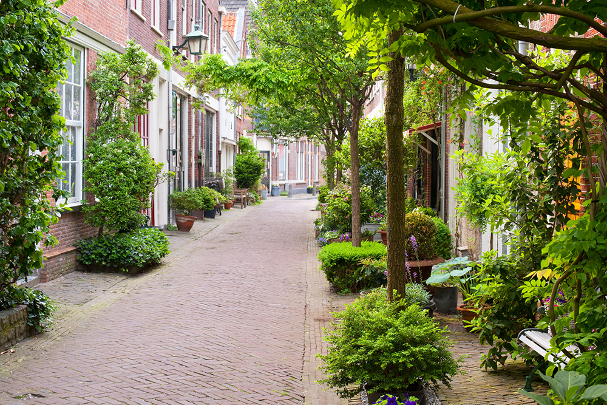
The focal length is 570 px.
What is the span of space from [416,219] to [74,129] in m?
6.10

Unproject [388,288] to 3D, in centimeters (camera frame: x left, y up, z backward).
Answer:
(-70, -71, -473)

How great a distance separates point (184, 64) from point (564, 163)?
14.5m

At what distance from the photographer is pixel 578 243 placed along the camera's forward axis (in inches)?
105

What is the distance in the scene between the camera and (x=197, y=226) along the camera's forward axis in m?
17.7

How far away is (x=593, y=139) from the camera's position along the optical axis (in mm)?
4363

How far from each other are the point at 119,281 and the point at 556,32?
311 inches

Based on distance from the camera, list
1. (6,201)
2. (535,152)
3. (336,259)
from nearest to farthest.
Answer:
1. (535,152)
2. (6,201)
3. (336,259)

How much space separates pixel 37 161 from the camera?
6.06 metres

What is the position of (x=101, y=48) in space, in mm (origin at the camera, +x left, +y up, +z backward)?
(3787, 2881, -10734)

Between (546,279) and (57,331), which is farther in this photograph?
(57,331)

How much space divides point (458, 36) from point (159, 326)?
4.88 metres

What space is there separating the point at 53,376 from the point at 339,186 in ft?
33.2

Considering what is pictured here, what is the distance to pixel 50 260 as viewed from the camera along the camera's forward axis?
8578mm

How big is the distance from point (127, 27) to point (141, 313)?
797cm

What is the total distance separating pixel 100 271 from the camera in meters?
9.63

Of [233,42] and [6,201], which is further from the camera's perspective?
[233,42]

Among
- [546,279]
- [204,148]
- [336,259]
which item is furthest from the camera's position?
[204,148]

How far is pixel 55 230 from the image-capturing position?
899 centimetres

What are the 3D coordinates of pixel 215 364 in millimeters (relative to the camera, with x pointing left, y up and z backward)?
(801, -1474, -5223)

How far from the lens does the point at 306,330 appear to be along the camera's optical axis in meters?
6.63

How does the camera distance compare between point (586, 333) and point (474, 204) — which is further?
point (474, 204)

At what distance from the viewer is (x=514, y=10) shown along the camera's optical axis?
7.49 ft
